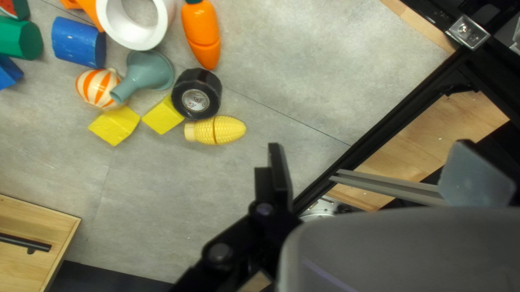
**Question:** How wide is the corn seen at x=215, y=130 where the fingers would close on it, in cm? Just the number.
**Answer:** 3.6

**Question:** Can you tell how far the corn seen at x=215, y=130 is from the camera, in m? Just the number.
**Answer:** 0.362

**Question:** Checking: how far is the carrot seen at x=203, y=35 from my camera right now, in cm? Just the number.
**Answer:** 28.1

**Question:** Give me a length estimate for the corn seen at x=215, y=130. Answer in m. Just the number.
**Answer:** 0.079

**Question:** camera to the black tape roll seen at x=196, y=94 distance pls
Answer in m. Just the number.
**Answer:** 0.329

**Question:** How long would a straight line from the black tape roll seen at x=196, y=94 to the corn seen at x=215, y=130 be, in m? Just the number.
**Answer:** 0.054

